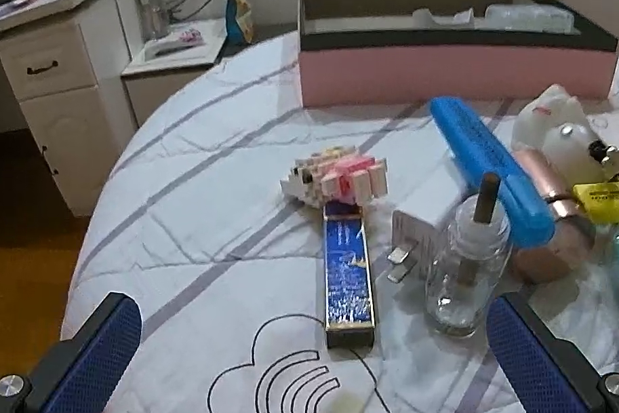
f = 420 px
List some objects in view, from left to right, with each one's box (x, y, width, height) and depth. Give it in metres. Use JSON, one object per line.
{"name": "pink block toy", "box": [281, 146, 106, 62], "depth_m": 0.201}
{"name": "white power adapter", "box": [386, 161, 82, 122], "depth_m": 0.164}
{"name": "clear glass bottle", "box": [426, 174, 85, 162], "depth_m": 0.148}
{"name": "rose gold bottle", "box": [512, 149, 83, 134], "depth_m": 0.159}

